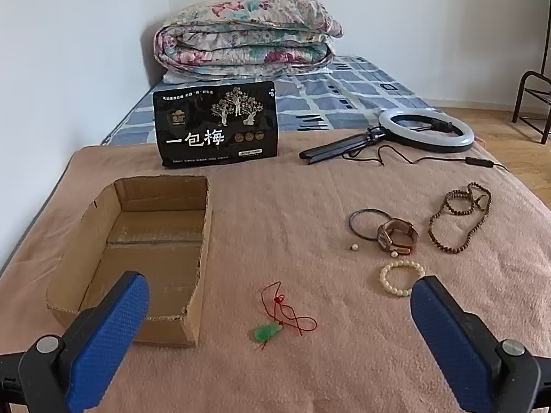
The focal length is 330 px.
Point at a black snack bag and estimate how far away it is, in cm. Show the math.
Position in the image: (205, 125)
Endpoints: (156, 129), (276, 119)
Apparent size = √((276 − 156)² + (129 − 119)²) = 120 px
True size ≈ 23.6 cm
Depth = focal length × true size / apparent size = 330 × 23.6 / 120 = 64.9 cm
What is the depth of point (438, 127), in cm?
79.0
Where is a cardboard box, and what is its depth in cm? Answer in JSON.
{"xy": [149, 226], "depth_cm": 47.7}
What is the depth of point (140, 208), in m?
0.508
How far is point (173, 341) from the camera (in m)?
0.302
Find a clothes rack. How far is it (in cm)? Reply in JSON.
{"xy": [546, 96], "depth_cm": 149.2}
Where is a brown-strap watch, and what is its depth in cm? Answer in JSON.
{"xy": [404, 231], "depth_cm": 45.6}
